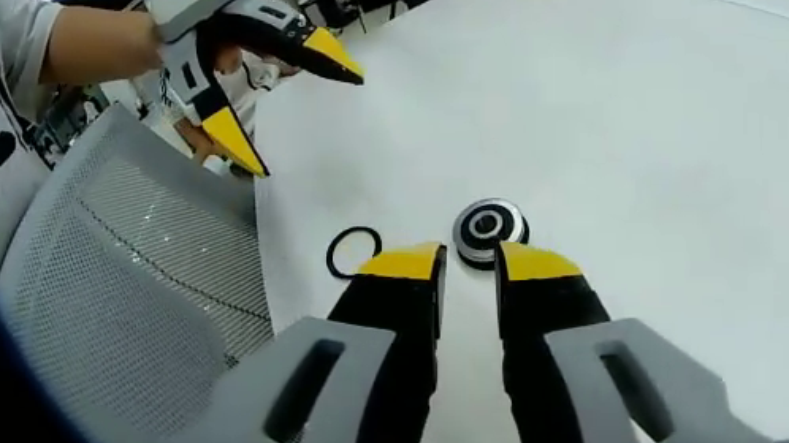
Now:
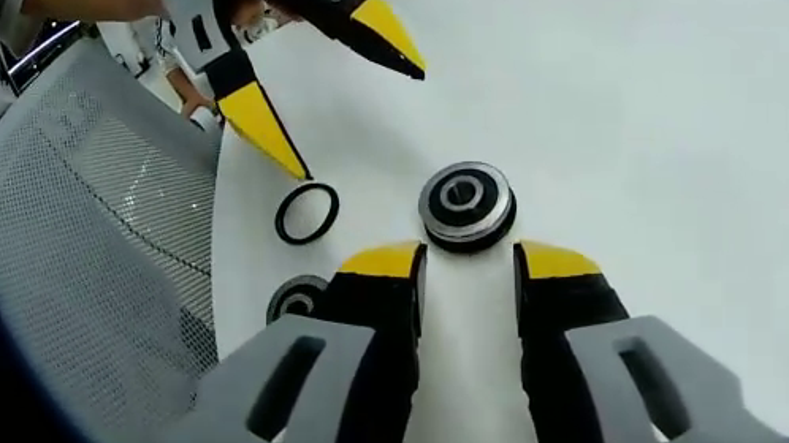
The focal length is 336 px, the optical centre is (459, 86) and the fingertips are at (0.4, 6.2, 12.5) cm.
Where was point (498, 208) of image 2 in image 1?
[514, 233]
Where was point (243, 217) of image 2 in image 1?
[292, 262]
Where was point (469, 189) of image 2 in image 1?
[492, 220]
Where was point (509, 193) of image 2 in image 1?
[522, 221]
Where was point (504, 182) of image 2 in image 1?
[518, 213]
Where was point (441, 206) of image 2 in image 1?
[470, 235]
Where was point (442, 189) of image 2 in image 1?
[470, 221]
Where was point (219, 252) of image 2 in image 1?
[274, 295]
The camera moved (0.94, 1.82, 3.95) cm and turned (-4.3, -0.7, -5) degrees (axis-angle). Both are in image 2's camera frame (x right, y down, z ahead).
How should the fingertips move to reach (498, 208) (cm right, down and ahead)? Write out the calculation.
Match in image 1: (514, 233)
Lens distortion: small
Corrected for the turn = (514, 233) rotated by (4.3, 0.7, 5) degrees = (505, 208)
Disparity in x = 505 - 498 = 7 px, too small to triangulate
Estimated depth ≈ 13.1 cm
Right of the camera ≈ 1.6 cm
Down from the camera ≈ 5.0 cm
From the fingertips = (right, down, depth) - fingertips = (1.6, 5.0, 13.1) - (0.4, 6.2, 12.5) = (1.2, -1.2, 0.6) cm
Would the fingertips close on that exact spot? maybe
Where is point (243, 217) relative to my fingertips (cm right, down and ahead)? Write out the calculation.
Match in image 1: (292, 262)
Lens distortion: too large to triangulate
Estimated depth ≈ 17.8 cm
Right of the camera ≈ -14.4 cm
Down from the camera ≈ 8.8 cm
From the fingertips = (right, down, depth) - fingertips = (-14.4, 8.8, 17.8) - (0.4, 6.2, 12.5) = (-14.8, 2.6, 5.3) cm
Would the fingertips close on that exact spot? no
